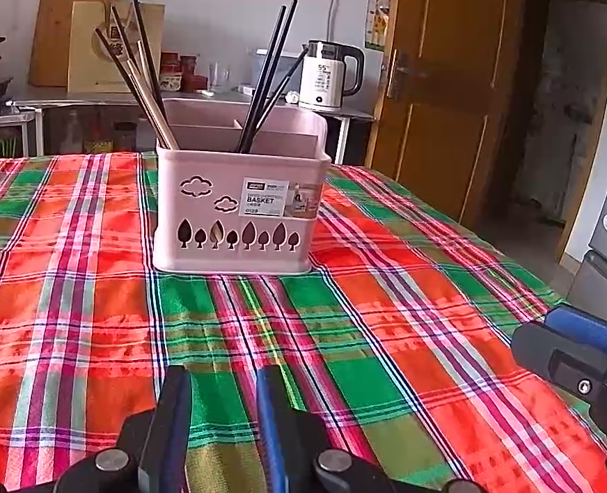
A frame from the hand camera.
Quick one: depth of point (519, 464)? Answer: 23.0cm
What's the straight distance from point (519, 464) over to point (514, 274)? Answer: 30.1cm
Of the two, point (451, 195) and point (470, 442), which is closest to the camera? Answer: point (470, 442)
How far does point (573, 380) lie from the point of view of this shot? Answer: 12.8cm
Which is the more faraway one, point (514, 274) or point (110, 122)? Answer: point (110, 122)
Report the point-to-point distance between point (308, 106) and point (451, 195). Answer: 86.4cm
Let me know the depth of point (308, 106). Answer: 138.4cm
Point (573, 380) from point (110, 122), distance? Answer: 160.3cm
